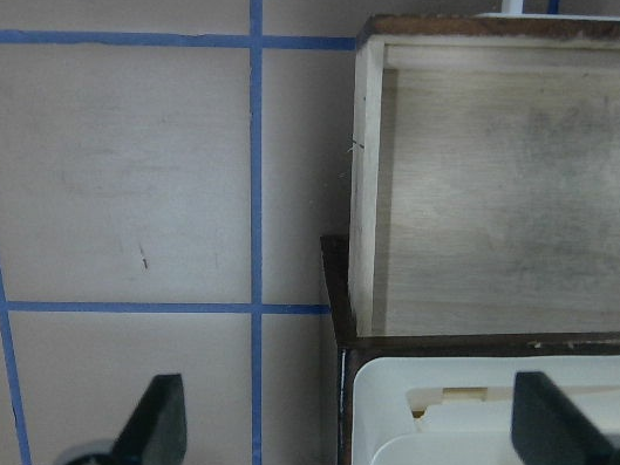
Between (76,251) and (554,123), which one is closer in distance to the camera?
(554,123)

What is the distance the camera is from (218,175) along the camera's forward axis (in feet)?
1.568

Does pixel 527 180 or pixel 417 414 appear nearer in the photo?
pixel 417 414

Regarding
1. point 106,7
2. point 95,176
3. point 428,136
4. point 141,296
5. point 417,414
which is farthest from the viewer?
point 141,296

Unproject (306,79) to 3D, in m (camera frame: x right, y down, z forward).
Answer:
(-0.003, -0.127, 0.457)

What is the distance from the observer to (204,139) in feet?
1.539

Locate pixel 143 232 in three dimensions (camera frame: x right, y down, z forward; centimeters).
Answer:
(-14.9, 0.0, 49.2)

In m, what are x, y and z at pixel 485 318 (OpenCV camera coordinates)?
(0.122, 0.059, 0.378)

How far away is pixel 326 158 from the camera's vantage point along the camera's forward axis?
0.476 meters

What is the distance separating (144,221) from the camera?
48.9 centimetres

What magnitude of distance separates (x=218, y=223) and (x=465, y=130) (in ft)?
0.773

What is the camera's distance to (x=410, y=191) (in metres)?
0.358

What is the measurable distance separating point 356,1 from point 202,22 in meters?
0.125

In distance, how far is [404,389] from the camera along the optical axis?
0.902 feet

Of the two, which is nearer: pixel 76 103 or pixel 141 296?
pixel 76 103

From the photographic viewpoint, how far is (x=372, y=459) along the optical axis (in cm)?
24.0

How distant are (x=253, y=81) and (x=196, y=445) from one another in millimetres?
366

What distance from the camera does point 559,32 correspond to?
275 mm

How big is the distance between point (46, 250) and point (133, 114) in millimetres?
150

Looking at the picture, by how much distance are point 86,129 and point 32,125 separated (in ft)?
0.148

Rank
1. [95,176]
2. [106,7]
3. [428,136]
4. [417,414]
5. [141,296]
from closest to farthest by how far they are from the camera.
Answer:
[417,414] < [428,136] < [106,7] < [95,176] < [141,296]

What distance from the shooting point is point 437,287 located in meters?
0.373

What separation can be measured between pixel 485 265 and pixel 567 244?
2.22 inches
